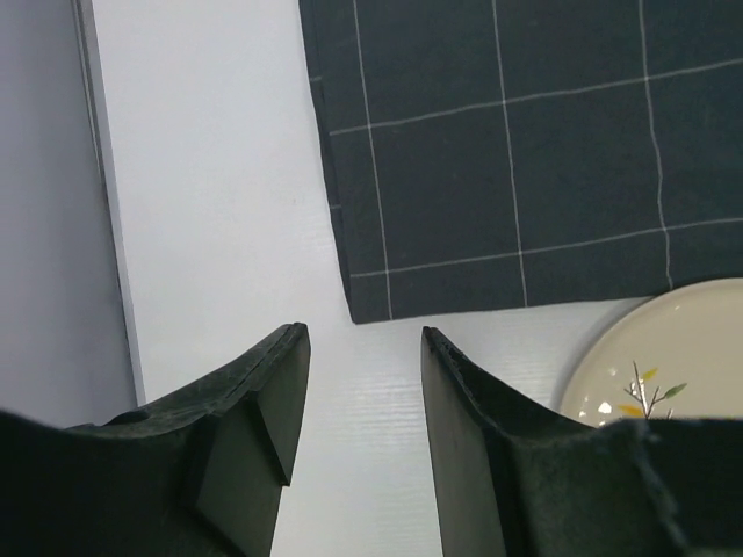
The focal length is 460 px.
Quick check: fingertips to the cloth located at (527, 151), along the approach axis, how far in centimetres? Answer in a sentence.
Answer: The along-axis distance from the fingertips to the cloth located at (527, 151) works out to 16.7 centimeters.
sideways offset the cloth located at (527, 151) vs gripper
[centimetres] Answer in a sentence.
Answer: The side-to-side move that centers the gripper on the cloth located at (527, 151) is 9.9 centimeters to the right.
How distant is the cream plate located at (669, 359) from the gripper fingertips in centimetres? Reply in plain English.
Answer: Distance from the fingertips to the cream plate located at (669, 359): 22.7 centimeters.
